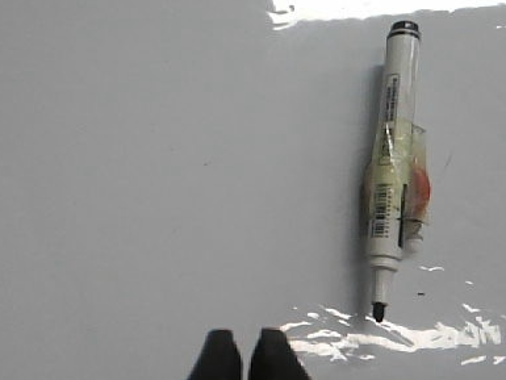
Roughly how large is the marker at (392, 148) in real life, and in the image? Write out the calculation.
True size ≈ 13.5 cm
Edge pixels: (374, 318), (407, 21)
Apparent size = √((407 - 374)² + (318 - 21)²) = 299 px
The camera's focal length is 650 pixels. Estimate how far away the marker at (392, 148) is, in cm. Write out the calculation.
Depth = focal length · true size / apparent size = 650 · 13.5 / 299 = 29.3 cm
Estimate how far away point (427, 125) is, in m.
0.313
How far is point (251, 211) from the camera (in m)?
0.298
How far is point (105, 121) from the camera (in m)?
0.308
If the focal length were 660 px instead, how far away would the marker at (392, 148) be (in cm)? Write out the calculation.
Depth = focal length · true size / apparent size = 660 · 13.5 / 299 = 29.8 cm
